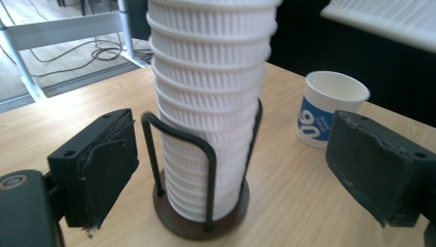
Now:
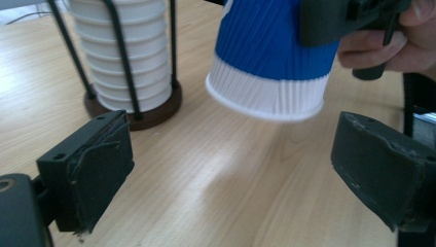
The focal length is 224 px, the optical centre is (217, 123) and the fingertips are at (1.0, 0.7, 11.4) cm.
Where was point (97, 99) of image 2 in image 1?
[166, 194]
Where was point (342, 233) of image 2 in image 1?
out of view
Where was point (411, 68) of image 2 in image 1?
out of view
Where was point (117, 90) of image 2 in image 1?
[194, 196]
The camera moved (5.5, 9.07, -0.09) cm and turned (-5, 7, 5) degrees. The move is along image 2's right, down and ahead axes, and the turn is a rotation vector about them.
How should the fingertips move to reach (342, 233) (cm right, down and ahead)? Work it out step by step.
Same point in image 1: out of view, so can't triangulate
Depth ≈ 17.1 cm
Right of the camera ≈ 9.7 cm
Down from the camera ≈ 8.4 cm
Offset = (right, down, depth) − fingertips = (9.7, 8.4, 17.1) − (1.0, 0.7, 11.4) = (8.7, 7.7, 5.7) cm
Between the fingers? no
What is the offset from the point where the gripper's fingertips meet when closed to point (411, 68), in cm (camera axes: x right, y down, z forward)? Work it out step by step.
Same point in image 1: out of view, so can't triangulate
Depth ≈ 18.1 cm
Right of the camera = (x − centre x) × depth ÷ focal length = (411 − 217) × 18.1 ÷ 224 = 15.7 cm
Down from the camera = (y − centre y) × depth ÷ focal length = (68 − 123) × 18.1 ÷ 224 = -4.4 cm
Offset = (right, down, depth) − fingertips = (15.7, -4.4, 18.1) − (1.0, 0.7, 11.4) = (14.7, -5.1, 6.7) cm
Between the fingers? no
